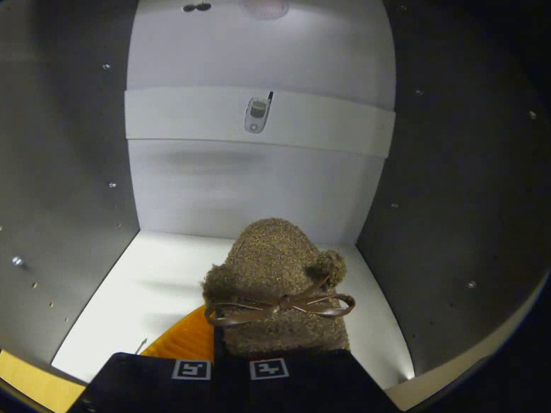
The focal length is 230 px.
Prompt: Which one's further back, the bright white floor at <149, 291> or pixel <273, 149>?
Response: pixel <273, 149>

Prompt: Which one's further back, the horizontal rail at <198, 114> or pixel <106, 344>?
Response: the horizontal rail at <198, 114>

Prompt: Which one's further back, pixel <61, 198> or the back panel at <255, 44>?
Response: the back panel at <255, 44>

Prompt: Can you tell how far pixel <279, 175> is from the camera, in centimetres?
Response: 28.5 centimetres

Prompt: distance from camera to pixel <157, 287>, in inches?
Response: 8.2 inches

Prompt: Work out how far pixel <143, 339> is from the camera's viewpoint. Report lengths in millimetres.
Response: 145 millimetres

